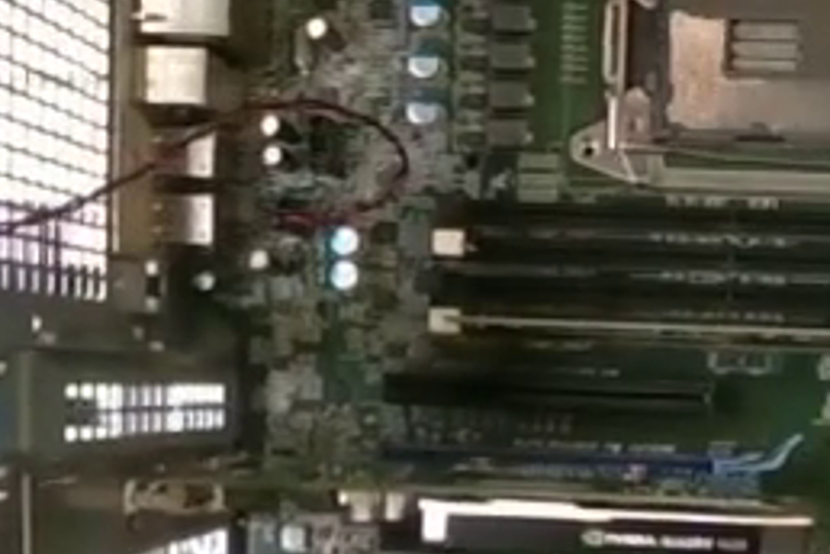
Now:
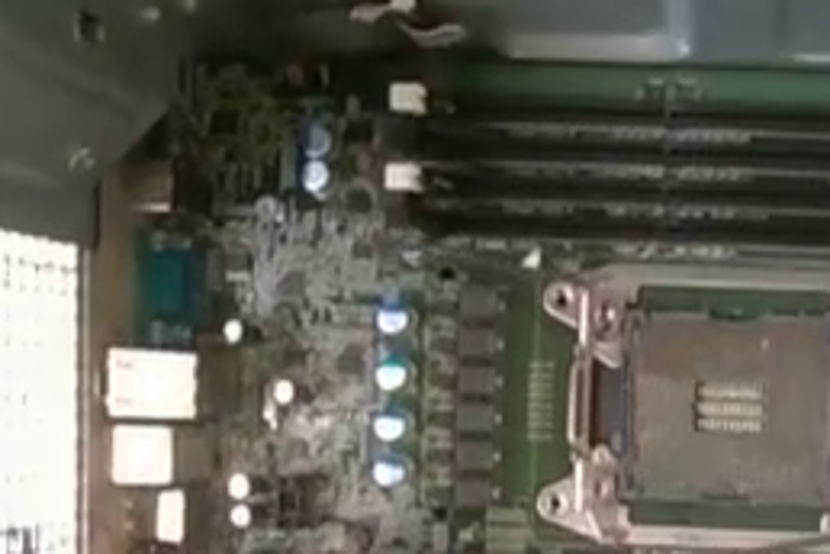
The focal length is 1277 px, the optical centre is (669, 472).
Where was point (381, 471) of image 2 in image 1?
[412, 115]
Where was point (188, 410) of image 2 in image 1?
[223, 30]
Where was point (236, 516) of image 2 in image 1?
[267, 156]
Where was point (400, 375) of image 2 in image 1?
[434, 14]
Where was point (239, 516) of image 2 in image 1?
[271, 156]
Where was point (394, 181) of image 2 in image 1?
out of view
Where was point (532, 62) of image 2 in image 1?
out of view
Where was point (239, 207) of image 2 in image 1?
out of view
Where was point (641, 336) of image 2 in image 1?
out of view
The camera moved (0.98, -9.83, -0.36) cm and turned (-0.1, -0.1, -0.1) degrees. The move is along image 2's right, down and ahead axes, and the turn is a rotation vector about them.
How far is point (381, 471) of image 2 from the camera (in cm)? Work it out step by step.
In image 1: (412, 115)
Lens distortion: small
Corrected for the turn = (412, 115) rotated by (0.1, 0.1, 0.1) degrees = (415, 112)
Shift in y = 112 - 471 = -359 px
Pixels from centre = 112 - 472 = -360 px
Depth = (focal length * move down - pixels from centre * move ahead) / shift = (1277 * (-9.83) - (-360) * (-0.36)) / (-359) = (-12552.91 - 129.6) / (-359) = -12682.51 / (-359) = 35.3 cm
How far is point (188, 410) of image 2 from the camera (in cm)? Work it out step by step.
In image 1: (223, 30)
Lens distortion: small
Corrected for the turn = (223, 30) rotated by (0.1, 0.1, 0.1) degrees = (226, 27)
Shift in y = 27 - 410 = -383 px
Pixels from centre = 27 - 472 = -445 px
Depth = (focal length * move down - pixels from centre * move ahead) / shift = (1277 * (-9.83) - (-445) * (-0.36)) / (-383) = (-12552.91 - 160.2) / (-383) = -12713.11 / (-383) = 33.2 cm
